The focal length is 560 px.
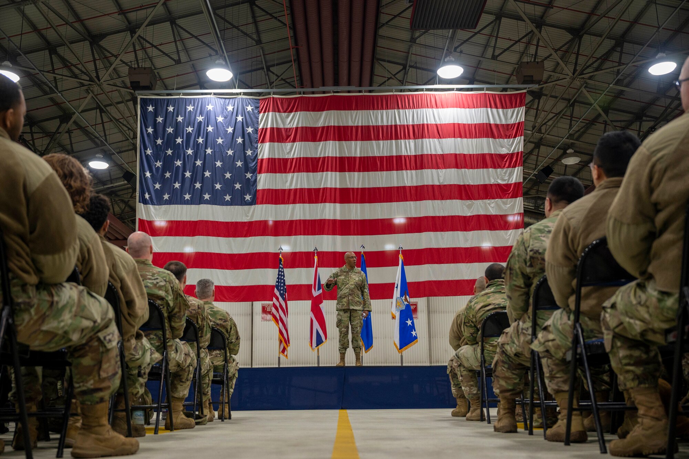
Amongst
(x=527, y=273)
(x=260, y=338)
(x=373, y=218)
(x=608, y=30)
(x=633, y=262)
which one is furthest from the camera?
(x=260, y=338)

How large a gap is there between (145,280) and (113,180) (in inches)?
663

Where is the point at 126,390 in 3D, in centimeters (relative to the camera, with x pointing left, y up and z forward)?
(90, -67, 232)

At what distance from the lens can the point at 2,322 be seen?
60.4 inches

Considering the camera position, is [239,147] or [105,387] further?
[239,147]

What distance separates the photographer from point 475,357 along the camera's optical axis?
166 inches

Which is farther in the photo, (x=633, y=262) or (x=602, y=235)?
(x=602, y=235)

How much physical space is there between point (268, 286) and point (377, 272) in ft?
5.71

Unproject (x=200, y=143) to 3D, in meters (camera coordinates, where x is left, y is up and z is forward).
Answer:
(2.39, 1.43, 9.30)

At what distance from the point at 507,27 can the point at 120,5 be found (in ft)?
25.3

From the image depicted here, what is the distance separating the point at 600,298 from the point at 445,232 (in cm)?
682

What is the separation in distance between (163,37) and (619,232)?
11901 millimetres

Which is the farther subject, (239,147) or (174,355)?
(239,147)

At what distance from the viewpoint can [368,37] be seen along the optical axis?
33.9ft

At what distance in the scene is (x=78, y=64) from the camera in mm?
11898

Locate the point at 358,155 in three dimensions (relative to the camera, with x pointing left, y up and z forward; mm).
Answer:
(-236, 1219, 9266)

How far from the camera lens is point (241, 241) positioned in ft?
29.2

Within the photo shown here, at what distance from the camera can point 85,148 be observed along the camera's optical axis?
15781 mm

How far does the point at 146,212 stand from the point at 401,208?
4.09m

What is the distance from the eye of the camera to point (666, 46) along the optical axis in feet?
36.9

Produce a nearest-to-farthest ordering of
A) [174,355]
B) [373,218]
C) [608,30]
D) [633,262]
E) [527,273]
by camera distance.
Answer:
[633,262]
[527,273]
[174,355]
[373,218]
[608,30]

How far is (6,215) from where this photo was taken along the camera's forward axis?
1588mm

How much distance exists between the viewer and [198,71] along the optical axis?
44.0ft
